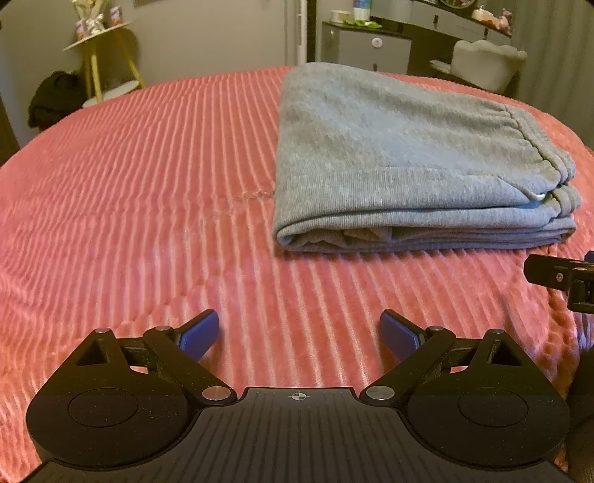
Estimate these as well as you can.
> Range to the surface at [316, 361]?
141 mm.
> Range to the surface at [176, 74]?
1404 mm.
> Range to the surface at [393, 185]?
164 mm.
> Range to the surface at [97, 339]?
74 mm.
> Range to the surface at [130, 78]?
1272 mm.
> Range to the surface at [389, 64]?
1189 mm.
